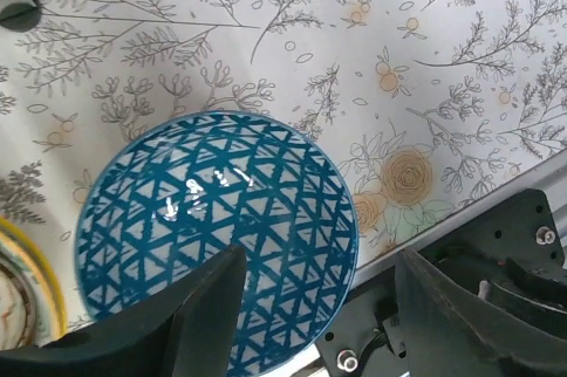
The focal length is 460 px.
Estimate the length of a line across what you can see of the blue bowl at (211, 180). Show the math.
Real size ≈ 11.9 cm
Opposite edges: (97, 179), (345, 292)
Size in the image = √((345 − 97)² + (292 − 179)²) = 273 px
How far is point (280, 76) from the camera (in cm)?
27.8
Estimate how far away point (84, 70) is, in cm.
24.3
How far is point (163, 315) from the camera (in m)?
0.08
